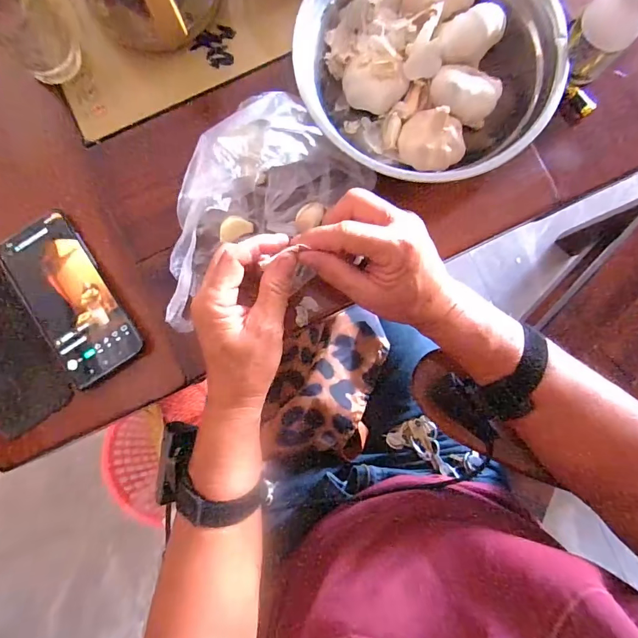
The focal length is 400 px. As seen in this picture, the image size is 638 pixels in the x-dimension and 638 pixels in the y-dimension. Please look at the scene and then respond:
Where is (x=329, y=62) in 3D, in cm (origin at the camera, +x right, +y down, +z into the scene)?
(1.0, -24.4, 38.2)

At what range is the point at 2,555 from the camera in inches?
40.91

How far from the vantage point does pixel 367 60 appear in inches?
14.43

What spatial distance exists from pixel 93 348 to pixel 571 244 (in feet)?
3.646

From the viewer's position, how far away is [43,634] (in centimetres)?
105.6

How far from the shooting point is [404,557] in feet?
1.159

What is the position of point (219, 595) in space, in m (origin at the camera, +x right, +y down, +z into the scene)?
(-0.082, 0.228, 0.330)

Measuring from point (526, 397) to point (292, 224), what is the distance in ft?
0.851

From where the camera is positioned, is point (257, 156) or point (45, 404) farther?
point (45, 404)

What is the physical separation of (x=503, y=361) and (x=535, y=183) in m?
0.196

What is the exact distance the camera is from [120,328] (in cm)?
37.0

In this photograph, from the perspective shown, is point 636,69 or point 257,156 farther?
point 636,69

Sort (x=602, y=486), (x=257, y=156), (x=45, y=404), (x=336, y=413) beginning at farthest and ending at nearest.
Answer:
1. (x=336, y=413)
2. (x=45, y=404)
3. (x=602, y=486)
4. (x=257, y=156)

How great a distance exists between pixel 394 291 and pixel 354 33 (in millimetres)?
260

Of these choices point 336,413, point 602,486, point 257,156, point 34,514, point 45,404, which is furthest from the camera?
point 34,514

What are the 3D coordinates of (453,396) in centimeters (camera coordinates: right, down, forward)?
(13.3, 7.6, 39.7)

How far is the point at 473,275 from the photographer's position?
1088 mm

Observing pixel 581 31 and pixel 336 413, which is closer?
pixel 581 31

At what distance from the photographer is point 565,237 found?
3.434 feet

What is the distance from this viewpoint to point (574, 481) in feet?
1.172

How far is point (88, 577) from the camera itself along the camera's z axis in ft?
3.512

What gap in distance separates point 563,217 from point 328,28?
936mm

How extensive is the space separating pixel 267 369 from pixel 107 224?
22.9cm
